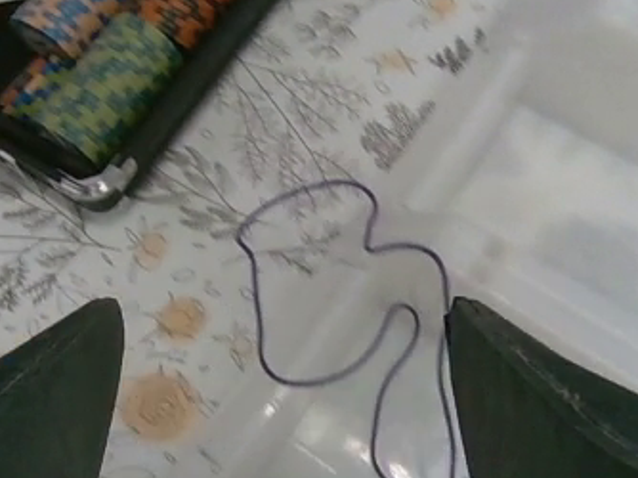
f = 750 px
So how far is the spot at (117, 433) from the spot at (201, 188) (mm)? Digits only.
117
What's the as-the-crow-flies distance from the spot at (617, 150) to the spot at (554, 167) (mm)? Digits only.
28
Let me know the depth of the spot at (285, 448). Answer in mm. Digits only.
307
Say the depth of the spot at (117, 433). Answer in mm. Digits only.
315
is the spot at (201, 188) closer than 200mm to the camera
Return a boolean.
False
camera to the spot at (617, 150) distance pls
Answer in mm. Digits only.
344
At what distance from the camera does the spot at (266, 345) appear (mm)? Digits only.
326
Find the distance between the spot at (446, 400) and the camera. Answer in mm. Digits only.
312
